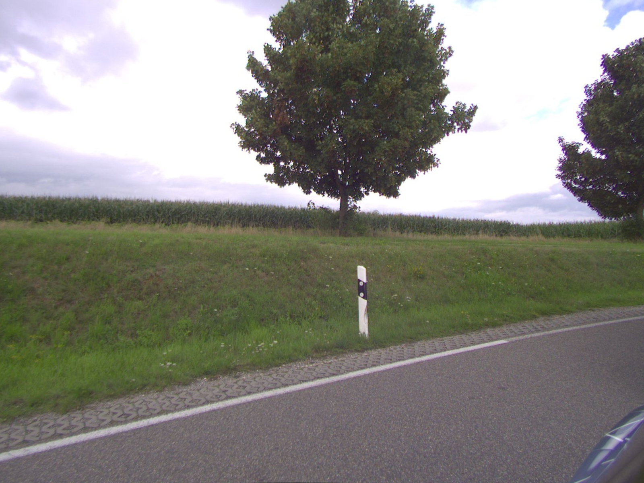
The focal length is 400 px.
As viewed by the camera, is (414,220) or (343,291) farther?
(414,220)

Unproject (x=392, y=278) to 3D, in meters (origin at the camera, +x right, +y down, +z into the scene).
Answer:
(1.60, 0.82, 9.35)

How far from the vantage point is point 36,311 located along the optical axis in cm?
538

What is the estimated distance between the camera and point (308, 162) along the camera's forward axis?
16.2 meters

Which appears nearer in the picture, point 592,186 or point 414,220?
point 592,186

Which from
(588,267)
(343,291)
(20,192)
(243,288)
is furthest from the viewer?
(20,192)

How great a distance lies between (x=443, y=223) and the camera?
3285cm

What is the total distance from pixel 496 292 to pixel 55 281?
902 cm

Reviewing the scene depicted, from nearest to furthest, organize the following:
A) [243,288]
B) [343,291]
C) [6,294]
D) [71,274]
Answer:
[6,294], [71,274], [243,288], [343,291]

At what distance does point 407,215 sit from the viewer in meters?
31.4

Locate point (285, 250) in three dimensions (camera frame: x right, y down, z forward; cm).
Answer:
(-82, 19, 876)

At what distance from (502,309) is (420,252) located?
3172 mm

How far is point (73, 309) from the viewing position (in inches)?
225

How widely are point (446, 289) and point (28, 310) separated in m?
8.05

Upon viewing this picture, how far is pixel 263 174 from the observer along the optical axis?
1944cm

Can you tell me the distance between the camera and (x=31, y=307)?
5.42 meters

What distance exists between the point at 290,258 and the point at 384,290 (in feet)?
7.02

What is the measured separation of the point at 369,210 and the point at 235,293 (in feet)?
82.8

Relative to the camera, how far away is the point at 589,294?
32.5 ft

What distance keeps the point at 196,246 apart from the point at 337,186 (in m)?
11.1

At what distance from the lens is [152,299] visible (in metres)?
6.38

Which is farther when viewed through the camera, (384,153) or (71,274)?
(384,153)

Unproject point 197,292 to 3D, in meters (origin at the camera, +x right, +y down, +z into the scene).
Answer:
(-2.21, 0.86, 6.99)
